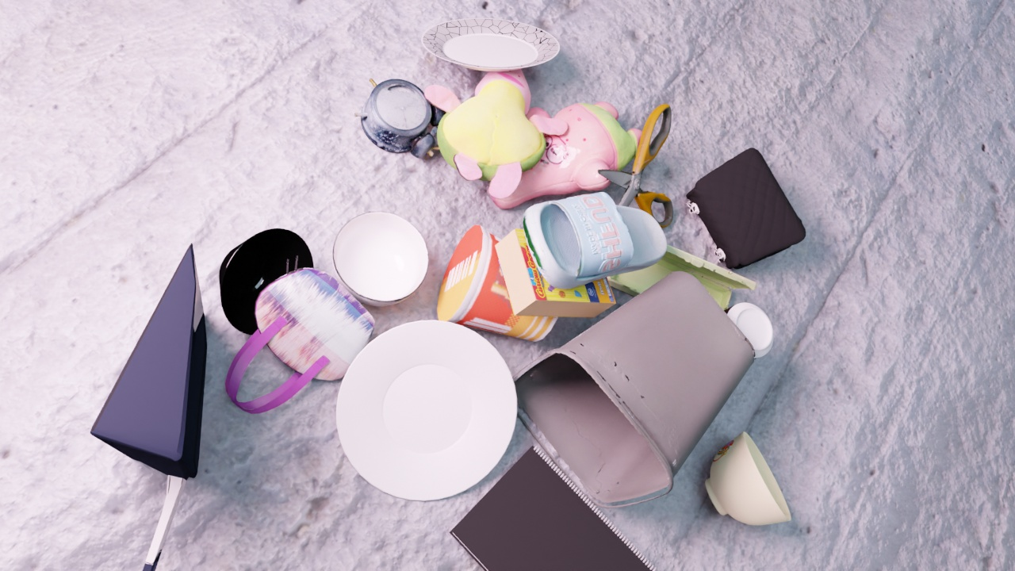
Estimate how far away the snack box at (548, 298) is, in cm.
84.4
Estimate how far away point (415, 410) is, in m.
0.836
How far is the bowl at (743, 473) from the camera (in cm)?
92.8
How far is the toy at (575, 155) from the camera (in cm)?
99.1
